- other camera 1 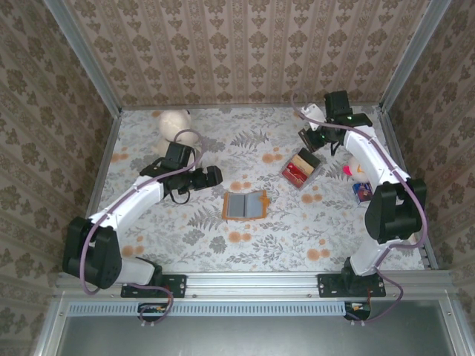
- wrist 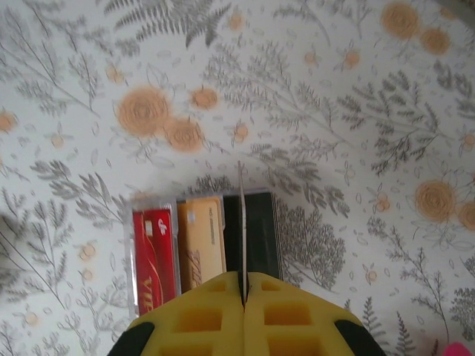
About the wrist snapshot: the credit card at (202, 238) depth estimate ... 206 mm
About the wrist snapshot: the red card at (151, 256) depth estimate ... 219 mm
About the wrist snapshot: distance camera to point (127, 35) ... 264 mm
